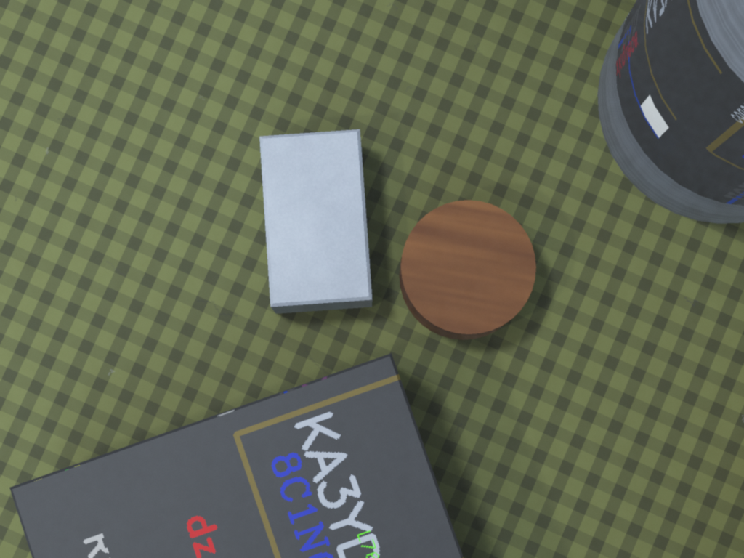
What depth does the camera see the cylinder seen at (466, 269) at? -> 19.5 inches
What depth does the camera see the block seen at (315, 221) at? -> 19.5 inches
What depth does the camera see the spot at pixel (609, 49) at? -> 20.5 inches
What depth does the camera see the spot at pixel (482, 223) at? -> 19.5 inches
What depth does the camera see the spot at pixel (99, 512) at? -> 17.9 inches
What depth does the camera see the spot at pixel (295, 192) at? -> 19.5 inches
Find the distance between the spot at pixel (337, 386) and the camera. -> 18.0 inches
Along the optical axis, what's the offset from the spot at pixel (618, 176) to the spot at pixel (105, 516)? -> -2.9 inches
